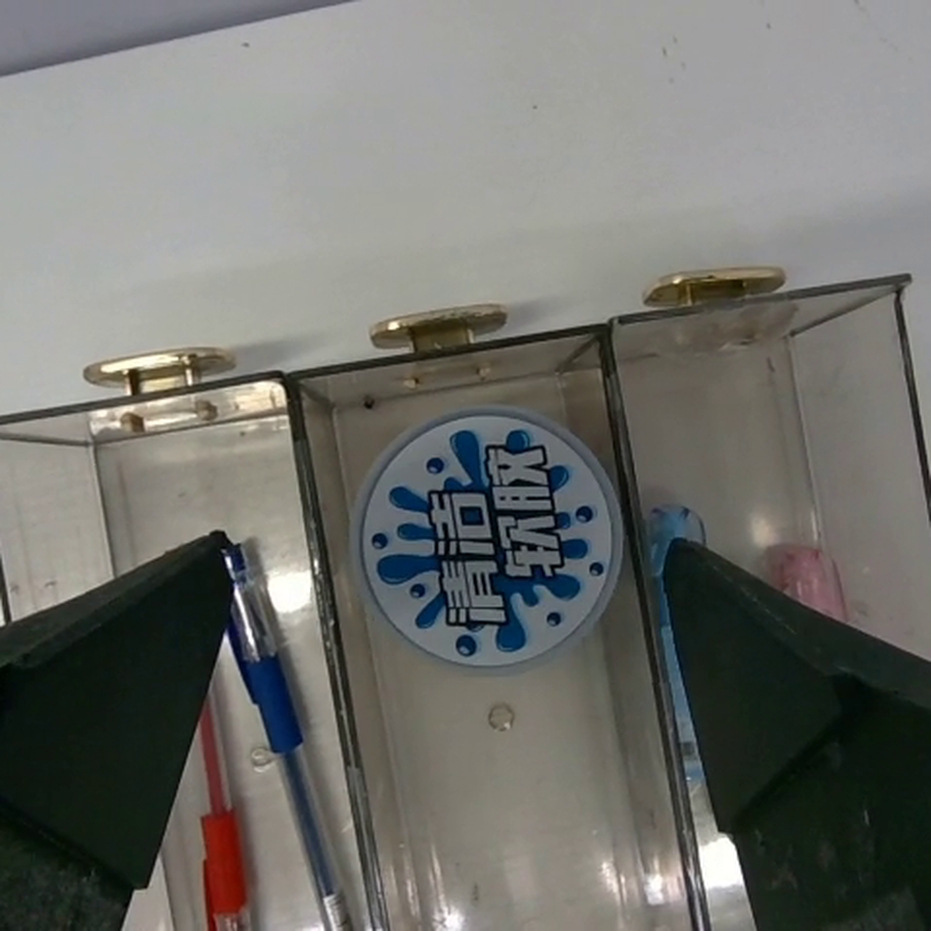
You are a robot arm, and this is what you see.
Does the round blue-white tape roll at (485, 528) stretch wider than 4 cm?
yep

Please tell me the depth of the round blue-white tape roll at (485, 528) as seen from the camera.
~17.8 cm

